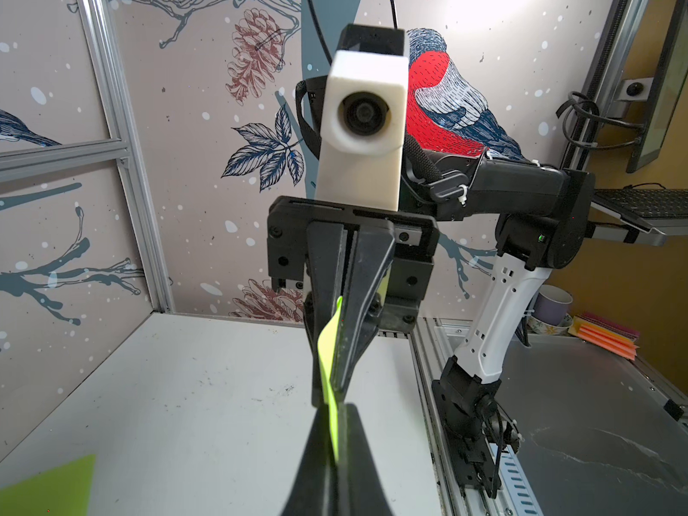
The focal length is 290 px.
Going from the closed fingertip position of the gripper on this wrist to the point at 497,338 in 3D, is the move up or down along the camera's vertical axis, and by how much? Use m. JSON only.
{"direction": "down", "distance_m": 0.070}

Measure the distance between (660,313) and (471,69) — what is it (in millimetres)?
864

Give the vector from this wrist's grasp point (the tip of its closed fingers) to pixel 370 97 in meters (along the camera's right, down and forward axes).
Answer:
(0.011, -0.106, 0.014)

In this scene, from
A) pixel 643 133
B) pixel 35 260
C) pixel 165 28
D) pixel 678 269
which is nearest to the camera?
pixel 643 133

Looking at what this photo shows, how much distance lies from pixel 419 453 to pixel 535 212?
0.420 meters

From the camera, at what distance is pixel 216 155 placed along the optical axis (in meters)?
0.682

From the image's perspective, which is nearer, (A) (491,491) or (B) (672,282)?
(A) (491,491)

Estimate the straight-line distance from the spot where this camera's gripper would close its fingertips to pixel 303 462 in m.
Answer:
0.030

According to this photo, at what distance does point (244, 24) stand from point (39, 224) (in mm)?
535

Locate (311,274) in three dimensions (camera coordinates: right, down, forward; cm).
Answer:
(-1.6, 0.8, 14.3)

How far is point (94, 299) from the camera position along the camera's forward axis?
26.36 inches

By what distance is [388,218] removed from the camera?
17.3cm

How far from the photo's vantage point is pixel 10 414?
1.646 feet

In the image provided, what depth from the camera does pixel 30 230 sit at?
527 mm

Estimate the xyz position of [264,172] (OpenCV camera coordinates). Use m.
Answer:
(-0.192, -0.193, 0.694)

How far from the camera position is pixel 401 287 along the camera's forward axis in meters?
0.181

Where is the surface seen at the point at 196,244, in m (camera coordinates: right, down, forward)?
(-0.401, -0.035, 0.786)

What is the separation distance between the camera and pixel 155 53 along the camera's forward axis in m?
0.600

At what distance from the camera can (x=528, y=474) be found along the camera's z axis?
19.68 inches

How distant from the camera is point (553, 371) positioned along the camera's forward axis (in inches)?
27.60

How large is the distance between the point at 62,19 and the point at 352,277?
776mm

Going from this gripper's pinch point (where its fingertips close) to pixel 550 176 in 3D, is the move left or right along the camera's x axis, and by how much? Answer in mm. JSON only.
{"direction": "right", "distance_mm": 247}

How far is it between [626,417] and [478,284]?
14.75 inches

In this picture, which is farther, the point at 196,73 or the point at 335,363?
the point at 196,73

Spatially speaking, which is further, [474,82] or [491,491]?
[474,82]

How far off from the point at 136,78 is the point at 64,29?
0.120 metres

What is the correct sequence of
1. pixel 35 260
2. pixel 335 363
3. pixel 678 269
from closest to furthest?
pixel 335 363
pixel 35 260
pixel 678 269
